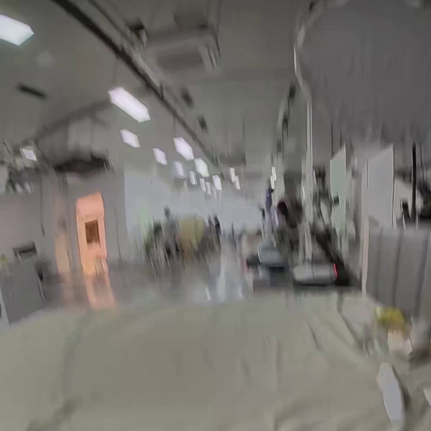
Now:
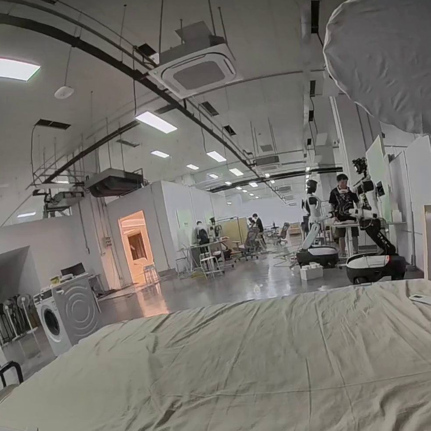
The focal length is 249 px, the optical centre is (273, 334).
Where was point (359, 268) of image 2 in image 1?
[303, 277]
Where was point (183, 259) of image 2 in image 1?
[135, 252]
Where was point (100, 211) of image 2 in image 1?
[61, 191]
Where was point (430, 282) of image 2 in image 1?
[366, 295]
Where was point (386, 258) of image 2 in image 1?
[332, 270]
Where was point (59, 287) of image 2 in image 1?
[5, 267]
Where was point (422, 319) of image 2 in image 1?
[346, 333]
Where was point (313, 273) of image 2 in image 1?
[260, 279]
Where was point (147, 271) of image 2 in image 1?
[98, 259]
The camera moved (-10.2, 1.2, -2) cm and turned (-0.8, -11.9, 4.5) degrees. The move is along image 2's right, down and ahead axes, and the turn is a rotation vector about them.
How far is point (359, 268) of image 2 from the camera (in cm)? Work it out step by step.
Same point in image 1: (303, 277)
Lens distortion: too large to triangulate
Depth ≈ 265.5 cm
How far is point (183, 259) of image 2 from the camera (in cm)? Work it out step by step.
Same point in image 1: (135, 252)
Lens distortion: too large to triangulate
Depth ≈ 674.6 cm
